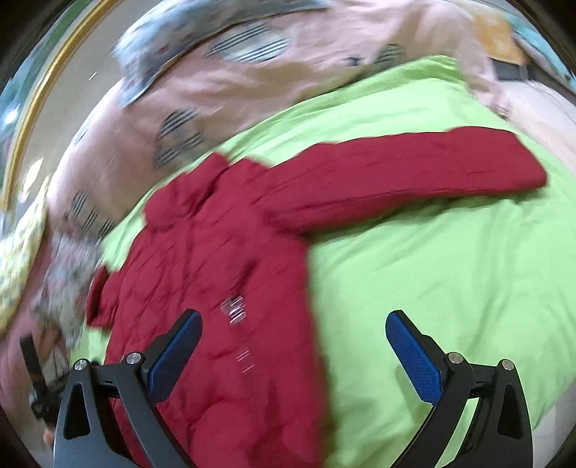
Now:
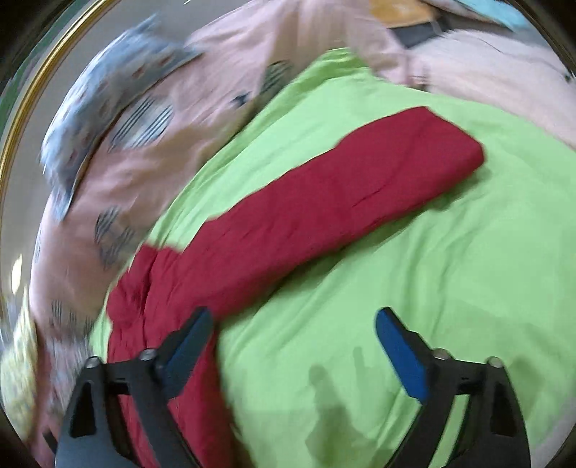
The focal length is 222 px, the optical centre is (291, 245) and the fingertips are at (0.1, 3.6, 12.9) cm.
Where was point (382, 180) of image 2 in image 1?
[485, 167]
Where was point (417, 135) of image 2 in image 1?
[508, 150]
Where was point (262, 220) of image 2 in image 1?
[382, 158]
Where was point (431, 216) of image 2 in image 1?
[510, 204]
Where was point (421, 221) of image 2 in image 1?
[504, 204]
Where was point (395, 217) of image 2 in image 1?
[491, 194]
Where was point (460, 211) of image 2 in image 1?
[528, 208]
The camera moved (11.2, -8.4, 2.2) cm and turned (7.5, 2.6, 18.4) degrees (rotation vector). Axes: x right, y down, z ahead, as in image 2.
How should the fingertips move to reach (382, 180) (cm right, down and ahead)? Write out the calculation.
Same point in image 1: (485, 167)
Lens distortion: too large to triangulate
Estimated depth: about 19.4 cm
Right of the camera: about 8.7 cm
Down from the camera: about -6.2 cm
Offset = (right, down, depth) - fingertips = (8.7, -6.2, 19.4) - (0.1, 3.6, 12.9) = (8.6, -9.8, 6.5) cm
Is that point where the fingertips would close? no
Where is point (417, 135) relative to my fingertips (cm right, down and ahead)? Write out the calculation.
Same point in image 1: (508, 150)
Lens distortion: too large to triangulate
Estimated depth: about 18.8 cm
Right of the camera: about 13.4 cm
Down from the camera: about -11.7 cm
Offset = (right, down, depth) - fingertips = (13.4, -11.7, 18.8) - (0.1, 3.6, 12.9) = (13.3, -15.3, 5.9) cm
Is that point where the fingertips would close? no
